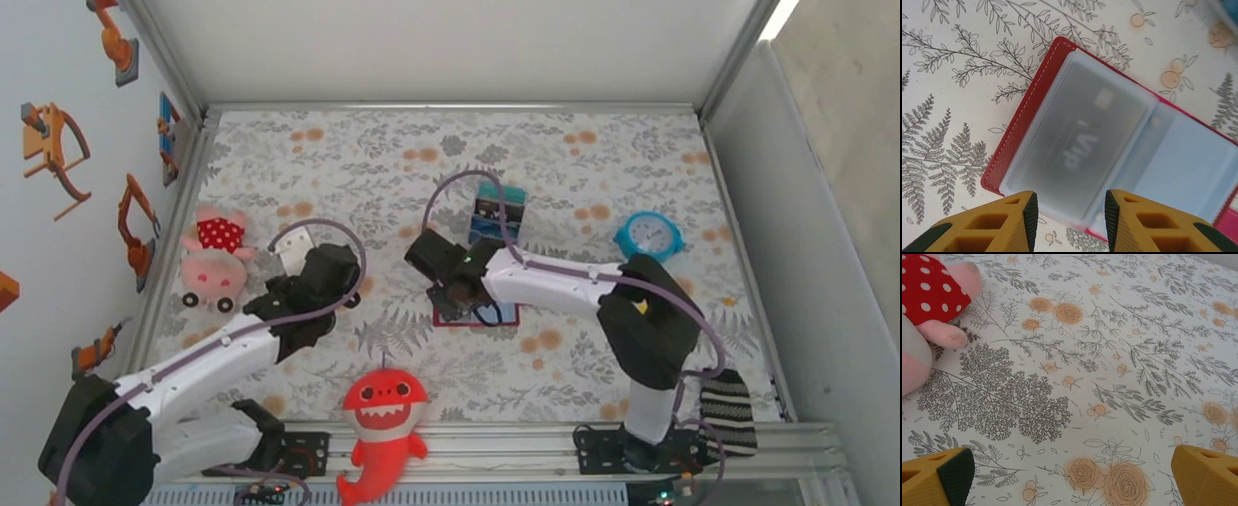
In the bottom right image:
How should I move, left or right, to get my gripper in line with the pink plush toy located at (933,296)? Left
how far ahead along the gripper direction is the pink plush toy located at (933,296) 149 millimeters
